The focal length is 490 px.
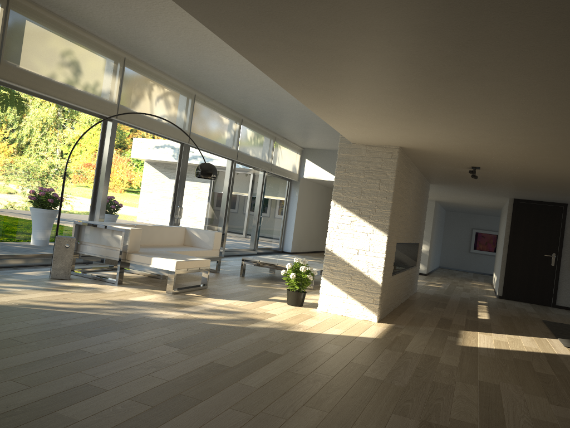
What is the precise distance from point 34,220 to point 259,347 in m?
3.84

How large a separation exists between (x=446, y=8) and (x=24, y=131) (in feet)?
17.5

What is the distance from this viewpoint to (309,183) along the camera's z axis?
1486 centimetres

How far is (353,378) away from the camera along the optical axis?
331 centimetres

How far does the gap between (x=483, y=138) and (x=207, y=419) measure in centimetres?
344

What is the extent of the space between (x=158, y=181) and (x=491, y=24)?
677cm

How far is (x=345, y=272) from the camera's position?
5.58 meters

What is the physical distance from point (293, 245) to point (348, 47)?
1171 centimetres

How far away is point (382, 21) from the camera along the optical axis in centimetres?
225

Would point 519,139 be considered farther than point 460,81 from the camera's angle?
Yes

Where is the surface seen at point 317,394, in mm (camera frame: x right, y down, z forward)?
(192, 1102, 2918)

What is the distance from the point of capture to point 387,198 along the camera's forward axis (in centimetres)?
546

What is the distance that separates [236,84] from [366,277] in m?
4.14

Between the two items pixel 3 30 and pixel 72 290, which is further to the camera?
pixel 3 30

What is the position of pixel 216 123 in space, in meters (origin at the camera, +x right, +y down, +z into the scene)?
(-1.32, -1.63, 9.58)

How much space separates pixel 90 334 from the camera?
355 centimetres

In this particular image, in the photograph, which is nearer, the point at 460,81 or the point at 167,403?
the point at 167,403

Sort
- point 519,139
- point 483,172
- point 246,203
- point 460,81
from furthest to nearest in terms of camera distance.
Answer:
point 246,203, point 483,172, point 519,139, point 460,81

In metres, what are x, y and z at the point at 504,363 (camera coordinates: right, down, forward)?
(1.92, 1.36, 4.31)

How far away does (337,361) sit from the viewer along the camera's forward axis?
366cm

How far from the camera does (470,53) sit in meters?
2.49

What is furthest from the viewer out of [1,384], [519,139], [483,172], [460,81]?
[483,172]

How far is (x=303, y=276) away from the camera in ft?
18.9
